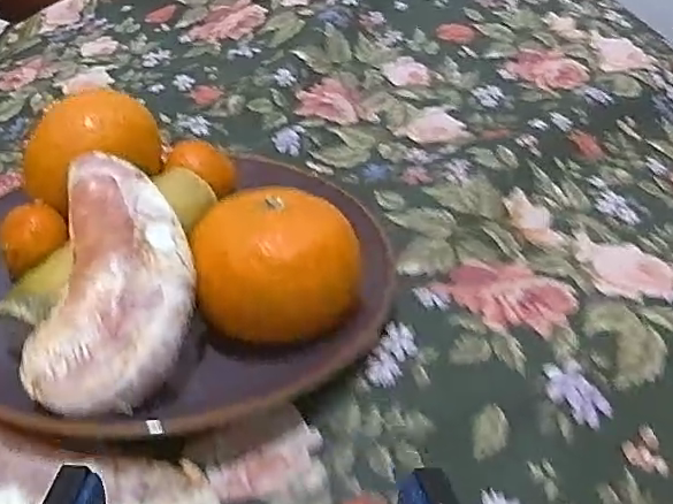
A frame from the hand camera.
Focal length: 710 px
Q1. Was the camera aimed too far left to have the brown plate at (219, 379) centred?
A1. No

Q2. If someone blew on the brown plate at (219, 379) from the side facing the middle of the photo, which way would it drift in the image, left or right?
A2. Left

